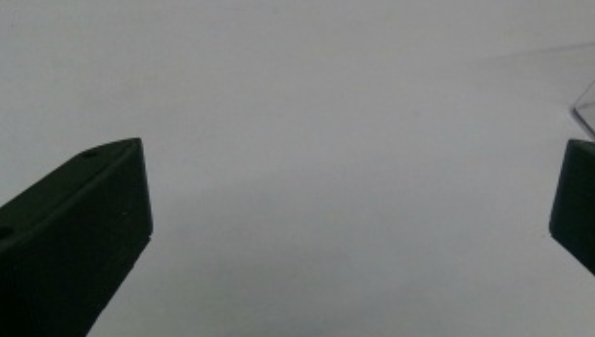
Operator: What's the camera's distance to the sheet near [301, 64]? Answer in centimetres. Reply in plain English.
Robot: It's about 22.0 centimetres away.
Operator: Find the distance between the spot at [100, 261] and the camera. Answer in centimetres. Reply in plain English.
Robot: Roughly 7.7 centimetres.
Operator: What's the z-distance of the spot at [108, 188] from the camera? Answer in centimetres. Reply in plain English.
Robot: I'd say 7.8 centimetres.
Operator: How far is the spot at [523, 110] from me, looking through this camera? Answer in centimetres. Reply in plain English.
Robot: Roughly 21.6 centimetres from the viewpoint.
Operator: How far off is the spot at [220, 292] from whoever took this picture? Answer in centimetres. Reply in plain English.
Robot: Its depth is about 15.2 centimetres.
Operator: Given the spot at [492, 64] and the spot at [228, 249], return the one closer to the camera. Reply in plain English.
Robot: Looks like the spot at [228, 249].
